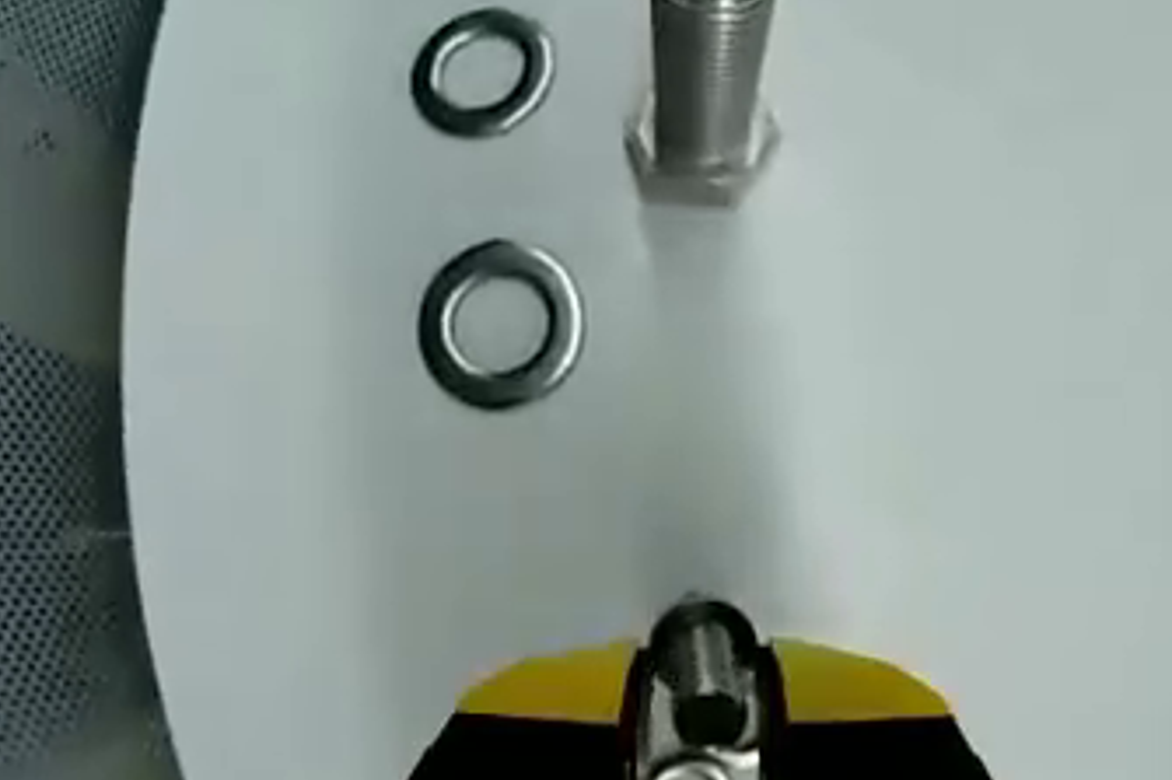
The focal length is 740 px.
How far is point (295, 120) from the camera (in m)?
0.17
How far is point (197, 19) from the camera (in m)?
0.18
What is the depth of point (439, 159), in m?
0.17
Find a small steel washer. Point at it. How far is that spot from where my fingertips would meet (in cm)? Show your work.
Where the fingertips would meet: at (737, 626), depth ≈ 12.8 cm
Small steel washer: at (502, 260), depth ≈ 16.0 cm
Forward = object depth − fingertip depth = 16.0 − 12.8 = 3.2 cm
Right of the fingertips ≈ -5.0 cm
Down from the fingertips ≈ -6.9 cm
Distance = √(forward² + right² + down²) = √(3.2² + (-5.0)² + (-6.9)²) = 9.1 cm
